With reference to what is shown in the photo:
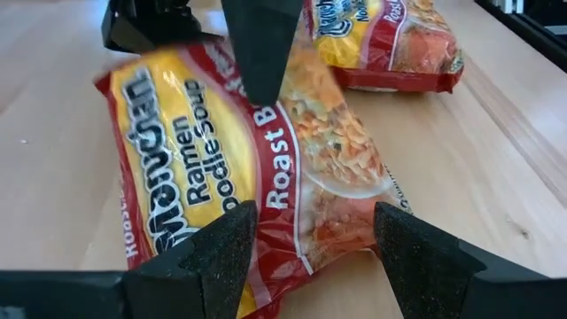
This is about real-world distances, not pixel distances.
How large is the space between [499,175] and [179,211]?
0.16m

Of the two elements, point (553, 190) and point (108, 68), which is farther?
point (108, 68)

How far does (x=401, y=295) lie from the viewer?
0.278 ft

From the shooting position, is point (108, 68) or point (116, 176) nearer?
point (116, 176)

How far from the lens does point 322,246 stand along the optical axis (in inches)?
4.00

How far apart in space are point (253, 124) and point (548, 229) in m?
0.14

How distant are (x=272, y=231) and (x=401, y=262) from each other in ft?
0.14

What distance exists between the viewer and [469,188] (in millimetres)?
143

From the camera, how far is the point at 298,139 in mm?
107

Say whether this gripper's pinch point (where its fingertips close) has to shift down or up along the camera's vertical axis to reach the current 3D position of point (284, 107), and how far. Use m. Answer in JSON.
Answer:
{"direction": "up", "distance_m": 0.041}

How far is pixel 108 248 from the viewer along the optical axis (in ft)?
0.40

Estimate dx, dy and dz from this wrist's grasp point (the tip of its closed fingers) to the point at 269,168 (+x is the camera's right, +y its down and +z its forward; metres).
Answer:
(-0.016, -0.017, -0.008)

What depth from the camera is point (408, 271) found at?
0.08 m

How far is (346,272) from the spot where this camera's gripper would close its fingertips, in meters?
0.03

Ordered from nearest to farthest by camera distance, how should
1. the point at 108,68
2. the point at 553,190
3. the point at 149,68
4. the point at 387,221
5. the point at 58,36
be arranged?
the point at 387,221
the point at 149,68
the point at 553,190
the point at 108,68
the point at 58,36

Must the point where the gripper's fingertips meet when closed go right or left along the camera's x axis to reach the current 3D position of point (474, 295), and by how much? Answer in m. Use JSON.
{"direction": "right", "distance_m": 0.027}

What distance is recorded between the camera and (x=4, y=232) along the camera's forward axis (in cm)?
12.8

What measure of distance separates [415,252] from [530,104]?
178mm

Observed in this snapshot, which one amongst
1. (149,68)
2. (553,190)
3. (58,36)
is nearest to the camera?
(149,68)

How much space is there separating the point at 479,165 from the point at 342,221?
0.10m

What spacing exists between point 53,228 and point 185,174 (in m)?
0.08

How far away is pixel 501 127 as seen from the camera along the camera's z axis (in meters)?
0.17

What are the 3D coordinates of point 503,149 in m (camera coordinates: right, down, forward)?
(0.122, -0.007, 0.160)

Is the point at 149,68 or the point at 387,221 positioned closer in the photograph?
the point at 387,221

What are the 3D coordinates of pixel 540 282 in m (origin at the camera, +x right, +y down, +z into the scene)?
(0.039, 0.018, 0.043)

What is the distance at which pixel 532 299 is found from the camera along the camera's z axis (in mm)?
45

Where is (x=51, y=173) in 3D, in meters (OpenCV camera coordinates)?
(-0.123, 0.006, 0.149)
